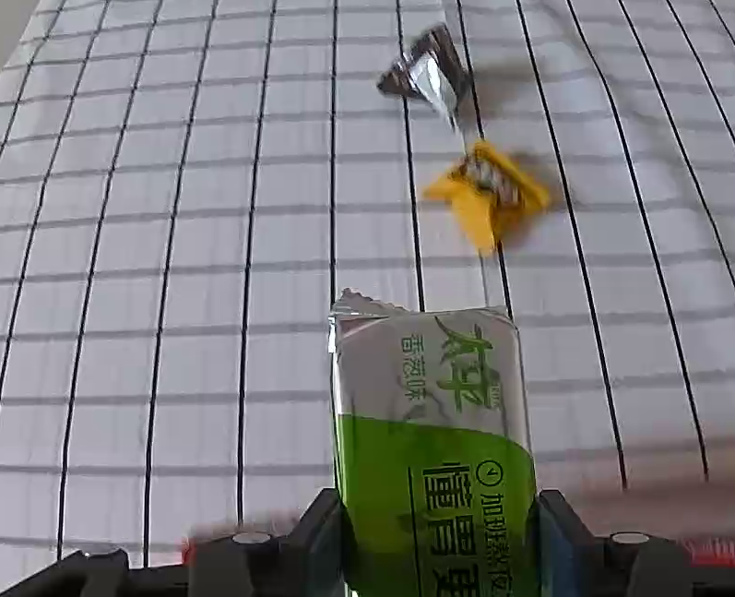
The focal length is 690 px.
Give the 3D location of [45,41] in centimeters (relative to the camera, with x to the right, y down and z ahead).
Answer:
(-26.0, -20.5, 48.3)

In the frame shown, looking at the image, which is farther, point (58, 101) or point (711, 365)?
point (58, 101)

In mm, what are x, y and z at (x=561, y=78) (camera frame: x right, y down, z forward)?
(132, -155, 453)

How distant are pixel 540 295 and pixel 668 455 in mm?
110

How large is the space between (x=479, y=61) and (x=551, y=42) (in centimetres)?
5.9

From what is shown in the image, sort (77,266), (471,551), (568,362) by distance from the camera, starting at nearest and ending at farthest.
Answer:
(471,551) → (568,362) → (77,266)

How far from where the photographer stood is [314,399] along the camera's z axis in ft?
1.11

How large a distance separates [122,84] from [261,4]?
124 millimetres

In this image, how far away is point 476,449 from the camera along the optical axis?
14.0 centimetres

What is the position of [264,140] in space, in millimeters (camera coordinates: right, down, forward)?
(-66, -99, 423)

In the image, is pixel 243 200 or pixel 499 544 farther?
pixel 243 200

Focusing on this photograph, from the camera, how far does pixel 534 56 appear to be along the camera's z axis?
464mm

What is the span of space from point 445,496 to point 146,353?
0.25 meters

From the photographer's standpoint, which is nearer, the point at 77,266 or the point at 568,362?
the point at 568,362

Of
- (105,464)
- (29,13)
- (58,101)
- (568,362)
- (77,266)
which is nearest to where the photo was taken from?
(105,464)

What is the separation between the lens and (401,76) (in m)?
0.42

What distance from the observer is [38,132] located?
1.423 feet

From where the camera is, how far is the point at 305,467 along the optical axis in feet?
1.05

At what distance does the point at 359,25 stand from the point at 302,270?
8.42 inches

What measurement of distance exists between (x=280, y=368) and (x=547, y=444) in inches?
5.44

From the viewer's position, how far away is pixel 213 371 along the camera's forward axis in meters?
0.35

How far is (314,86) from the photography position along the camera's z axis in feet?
1.47

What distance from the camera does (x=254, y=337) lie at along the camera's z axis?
0.36 metres
